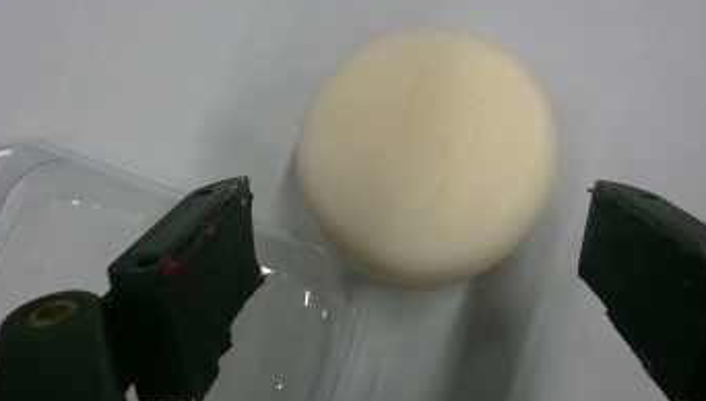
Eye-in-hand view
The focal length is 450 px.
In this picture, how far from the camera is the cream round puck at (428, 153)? 10 centimeters
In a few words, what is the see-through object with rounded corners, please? A clear plastic container
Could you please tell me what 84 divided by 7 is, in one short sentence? 84 divided by 7 is 12.
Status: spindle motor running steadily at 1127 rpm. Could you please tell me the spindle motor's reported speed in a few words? 1127 rpm
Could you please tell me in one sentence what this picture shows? A smooth, round, cream-coloured object sits on a pale surface between two dark gripper jaws, with a clear plastic container at the lower left.
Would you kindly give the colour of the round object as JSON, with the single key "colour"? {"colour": "cream"}
